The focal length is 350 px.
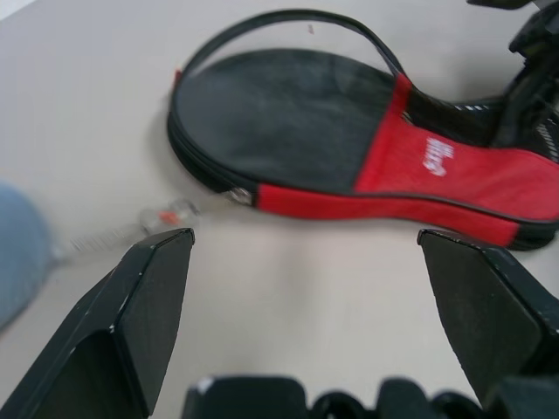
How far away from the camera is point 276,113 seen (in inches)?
9.73

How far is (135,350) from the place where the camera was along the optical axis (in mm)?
63

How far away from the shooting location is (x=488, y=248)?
0.077 m

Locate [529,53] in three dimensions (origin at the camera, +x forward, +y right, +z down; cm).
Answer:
(23.8, 17.5, -11.1)

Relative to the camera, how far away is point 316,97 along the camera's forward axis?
26.0cm

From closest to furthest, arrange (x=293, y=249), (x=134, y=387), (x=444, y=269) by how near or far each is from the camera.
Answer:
(x=134, y=387) → (x=444, y=269) → (x=293, y=249)

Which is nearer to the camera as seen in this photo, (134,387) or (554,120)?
(134,387)

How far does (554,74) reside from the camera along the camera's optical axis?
0.754 feet

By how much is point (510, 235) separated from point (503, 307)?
17.1 cm

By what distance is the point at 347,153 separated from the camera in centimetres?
23.0

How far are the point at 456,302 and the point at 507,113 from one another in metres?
0.226

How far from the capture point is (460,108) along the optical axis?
25.4 centimetres

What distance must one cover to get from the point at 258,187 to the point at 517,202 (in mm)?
165

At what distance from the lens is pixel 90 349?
0.057m

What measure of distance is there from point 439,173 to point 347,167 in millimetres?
64

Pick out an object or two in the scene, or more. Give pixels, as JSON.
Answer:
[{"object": "thin chain", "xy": [132, 230]}]

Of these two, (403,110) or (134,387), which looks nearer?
(134,387)

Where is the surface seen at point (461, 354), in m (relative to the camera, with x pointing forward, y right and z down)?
(0.081, 0.044, 0.034)
